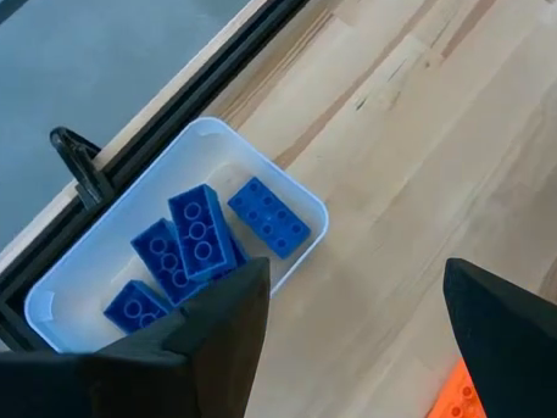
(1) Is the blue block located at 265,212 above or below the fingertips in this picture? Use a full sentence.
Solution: The blue block located at 265,212 appears above the fingertips in the picture.
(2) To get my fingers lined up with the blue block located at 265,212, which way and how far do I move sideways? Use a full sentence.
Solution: Lining my fingers up with the blue block located at 265,212 takes a sideways move of 6 centimetres to the left.
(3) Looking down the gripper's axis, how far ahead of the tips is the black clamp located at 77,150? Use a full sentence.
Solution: The axial distance from the jaws to the black clamp located at 77,150 is 22 centimetres.
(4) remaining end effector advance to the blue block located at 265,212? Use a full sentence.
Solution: The forward distance from the fingertips along the approach axis to the blue block located at 265,212 is 20 centimetres.
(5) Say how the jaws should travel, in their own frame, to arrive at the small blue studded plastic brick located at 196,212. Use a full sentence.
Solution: Measured from the fingertips in gripper coordinates, the small blue studded plastic brick located at 196,212 lies 11 centimetres to the left, 5 centimetres down and 19 centimetres forward.
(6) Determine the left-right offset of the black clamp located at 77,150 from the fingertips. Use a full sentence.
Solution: The lateral shift required before the jaws line up with the black clamp located at 77,150 is 22 centimetres to the left.
